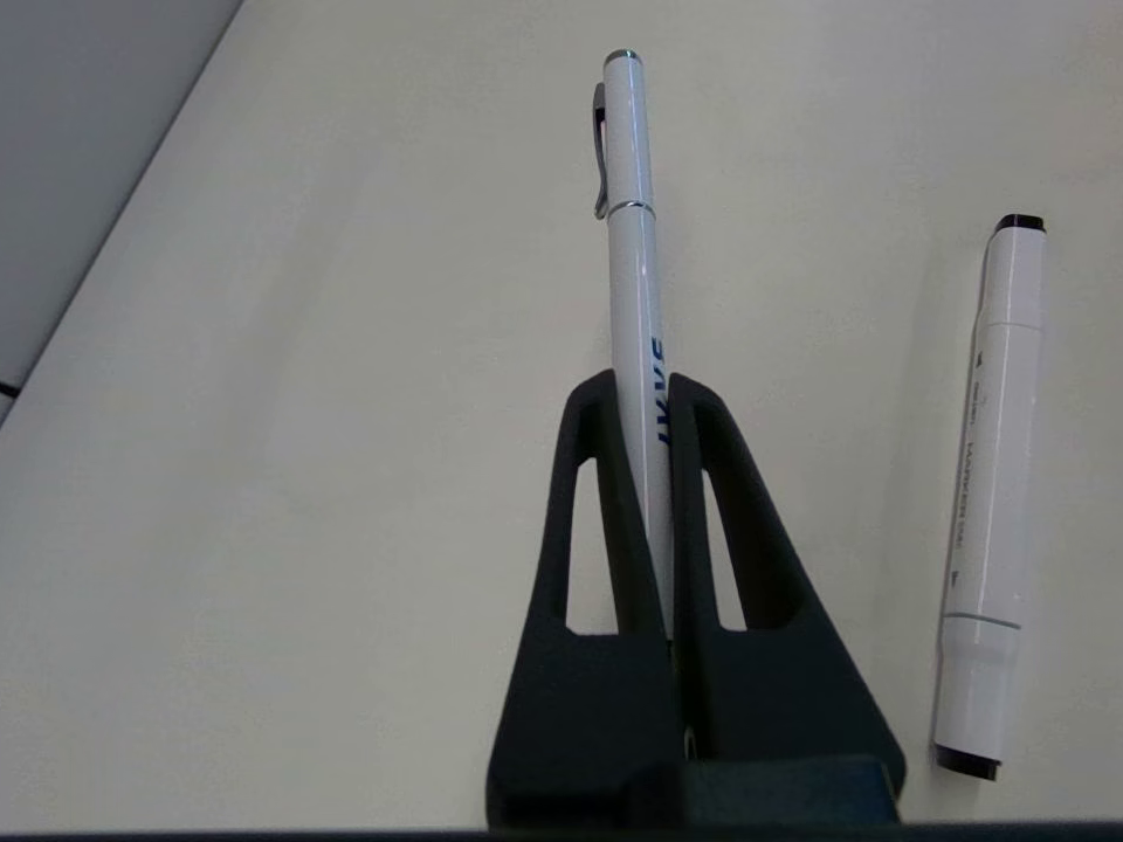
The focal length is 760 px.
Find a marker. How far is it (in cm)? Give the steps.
Position in the image: (984, 580)
Opposite edges: (965, 773), (1027, 215)
Size in pixels = √((1027 − 965)² + (773 − 215)²) = 561 px
Physical size ≈ 15.0 cm
Depth = focal length × physical size ÷ size in pixels = 760 × 15.0 ÷ 561 = 20.3 cm
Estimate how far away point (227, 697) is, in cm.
20.6
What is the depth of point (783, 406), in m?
0.216
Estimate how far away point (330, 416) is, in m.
0.227
